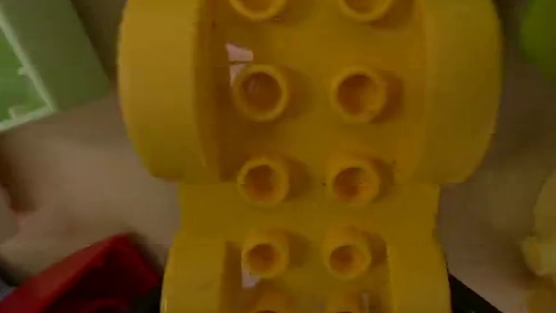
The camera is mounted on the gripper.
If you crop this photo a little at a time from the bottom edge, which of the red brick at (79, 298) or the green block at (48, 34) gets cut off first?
the red brick
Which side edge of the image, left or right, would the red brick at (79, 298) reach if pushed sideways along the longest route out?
right
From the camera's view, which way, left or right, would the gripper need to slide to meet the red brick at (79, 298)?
left
